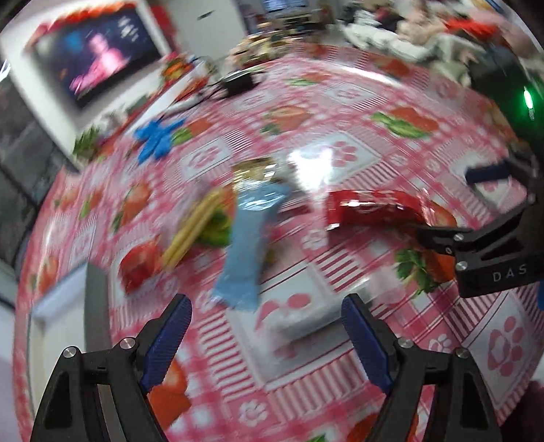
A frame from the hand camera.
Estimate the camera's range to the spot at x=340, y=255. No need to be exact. 154 mm
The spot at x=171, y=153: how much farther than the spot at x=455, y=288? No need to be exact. 212 mm
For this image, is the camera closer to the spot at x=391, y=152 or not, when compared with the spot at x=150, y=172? yes
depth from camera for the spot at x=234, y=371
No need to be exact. 122 mm
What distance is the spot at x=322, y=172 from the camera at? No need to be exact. 208 mm
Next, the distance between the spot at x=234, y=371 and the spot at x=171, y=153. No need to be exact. 322 mm
